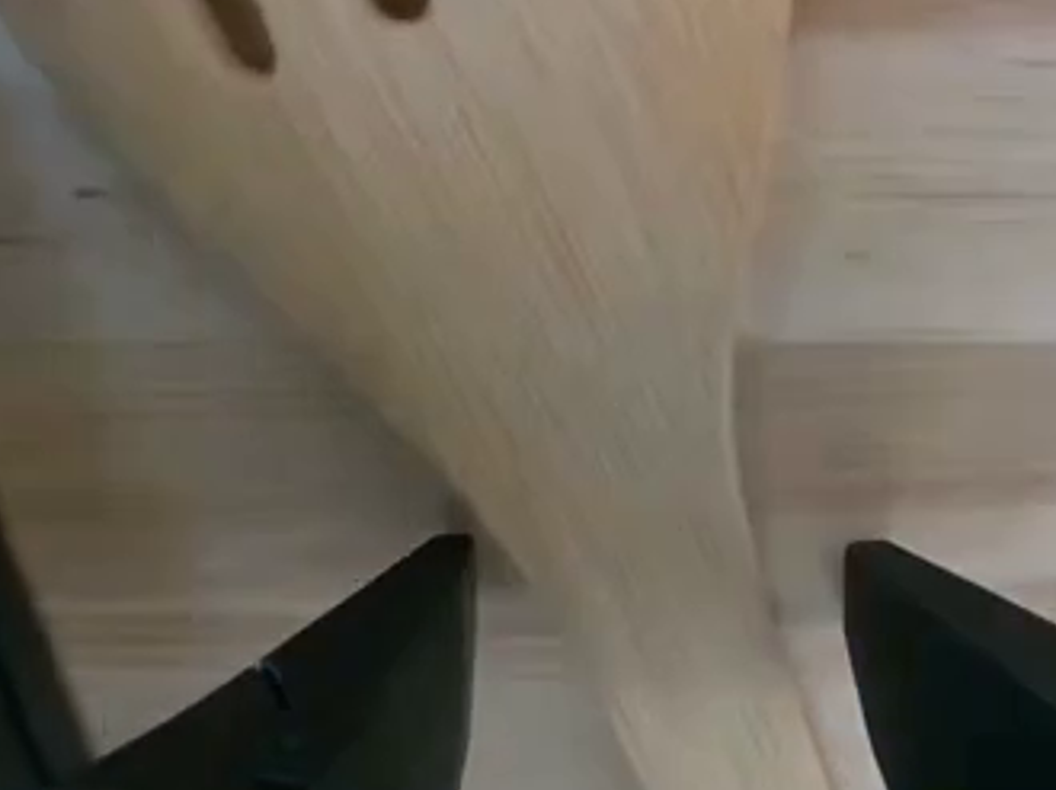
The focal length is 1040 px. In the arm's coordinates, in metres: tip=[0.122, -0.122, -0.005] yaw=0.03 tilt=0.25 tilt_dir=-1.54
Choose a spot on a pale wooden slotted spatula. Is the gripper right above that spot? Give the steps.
Pale wooden slotted spatula: pixel (497, 196)
Going straight down, the gripper lands at: (668, 580)
Error right in the picture ≈ -0.016 m
Error up in the picture ≈ 0.046 m
Picture right, in the arm's axes = (cos(yaw), sin(yaw)) = (cos(0.03), sin(0.03)) = (1.000, 0.030)
Picture up, in the arm's axes = (-sin(yaw), cos(yaw)) = (-0.030, 1.000)
Move = error right × picture right + error up × picture up = -0.016 × (1.000, 0.030) + 0.046 × (-0.030, 1.000) = (-0.017, 0.046) m
New position = tip + move = (0.122, -0.122) + (-0.017, 0.046) = (0.105, -0.076) m
Length of the move = √((-0.017)² + 0.046²) = 0.049 m
Lined up (within 0.02 m)? 0.049 ≥ 0.02, so no
